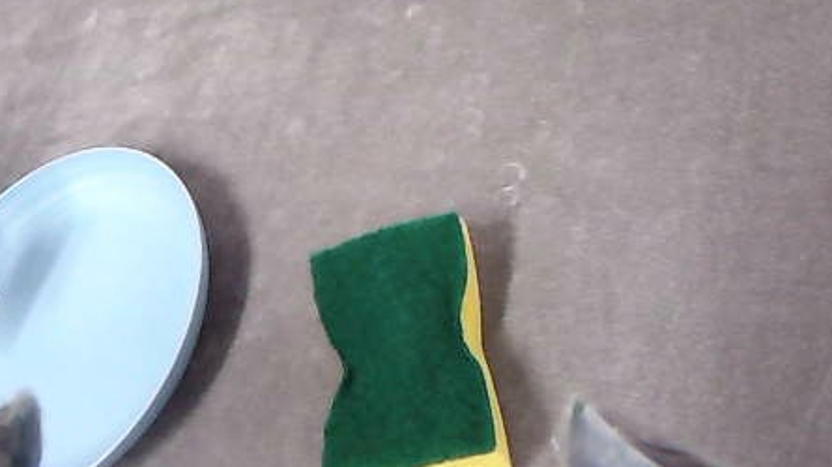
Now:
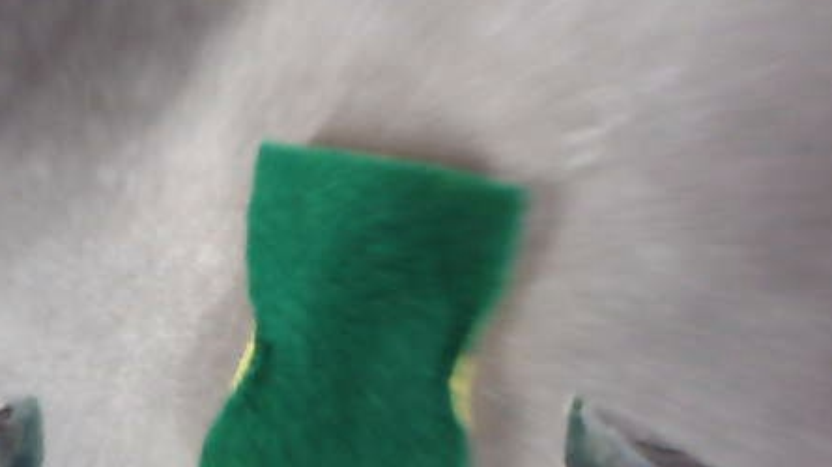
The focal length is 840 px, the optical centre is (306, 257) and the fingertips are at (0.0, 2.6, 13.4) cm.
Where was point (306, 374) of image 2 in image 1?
[369, 363]
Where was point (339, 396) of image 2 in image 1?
[390, 363]
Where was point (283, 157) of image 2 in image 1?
[322, 256]
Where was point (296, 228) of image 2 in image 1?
[340, 289]
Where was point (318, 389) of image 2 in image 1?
[378, 366]
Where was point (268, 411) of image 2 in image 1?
[354, 393]
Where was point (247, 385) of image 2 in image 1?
[340, 386]
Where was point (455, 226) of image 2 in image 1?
[428, 245]
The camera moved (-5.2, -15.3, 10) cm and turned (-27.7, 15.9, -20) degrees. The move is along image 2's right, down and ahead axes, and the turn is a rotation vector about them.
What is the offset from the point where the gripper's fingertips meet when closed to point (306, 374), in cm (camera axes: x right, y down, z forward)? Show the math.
Match in image 1: (369, 363)
Lens distortion: small
Corrected for the turn = (369, 363) rotated by (27.7, -15.9, 20) degrees = (163, -80)
Shift in y = -80 - 374 = -454 px
Pixels from centre = -80 - 257 = -337 px
Depth = (focal length * move down - pixels from centre * move ahead) / shift = (840 * (-15.3) - (-337) * 10) / (-454) = (-12852 - (-3370)) / (-454) = -9482 / (-454) = 20.9 cm
Right of the camera = (x - centre x) * depth / focal length = (306 - 306) * 20.9 / 840 = 0.0 cm
Down from the camera = (y - centre y) * depth / focal length = (374 - 257) * 20.9 / 840 = 2.9 cm
Offset = (right, down, depth) - fingertips = (0.0, 2.9, 20.9) - (0.0, 2.6, 13.4) = (0.0, 0.3, 7.5) cm
Would closing now pinch that exact spot? no
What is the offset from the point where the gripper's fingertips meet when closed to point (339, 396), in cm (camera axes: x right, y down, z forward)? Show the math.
Match in image 1: (390, 363)
Lens distortion: small
Corrected for the turn = (390, 363) rotated by (27.7, -15.9, 20) degrees = (184, -71)
Shift in y = -71 - 396 = -467 px
Pixels from centre = -71 - 257 = -328 px
Depth = (focal length * move down - pixels from centre * move ahead) / shift = (840 * (-15.3) - (-328) * 10) / (-467) = (-12852 - (-3280)) / (-467) = -9572 / (-467) = 20.5 cm
Right of the camera = (x - centre x) * depth / focal length = (339 - 306) * 20.5 / 840 = 0.8 cm
Down from the camera = (y - centre y) * depth / focal length = (396 - 257) * 20.5 / 840 = 3.4 cm
Offset = (right, down, depth) - fingertips = (0.8, 3.4, 20.5) - (0.0, 2.6, 13.4) = (0.8, 0.8, 7.1) cm
Would closing now pinch that exact spot? no
